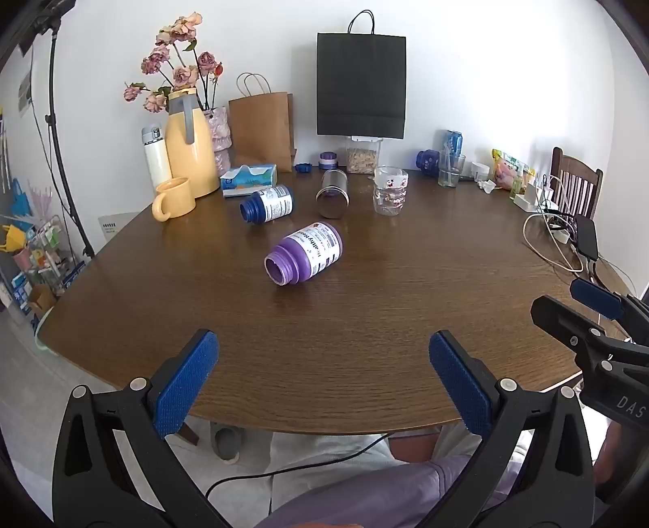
farthest of the steel cup at (333, 194) and the purple bottle at (306, 254) ... The steel cup
true width of the blue bottle at (268, 204) ... 6.1 cm
which farther the yellow mug at (175, 199) vs the brown table at (365, 325) ... The yellow mug
breadth of the steel cup at (333, 194) ... 6.0 cm
the blue bottle at (268, 204) maximum length ... 10.2 cm
the steel cup at (333, 194) distance from the blue bottle at (268, 204) ... 12.3 cm
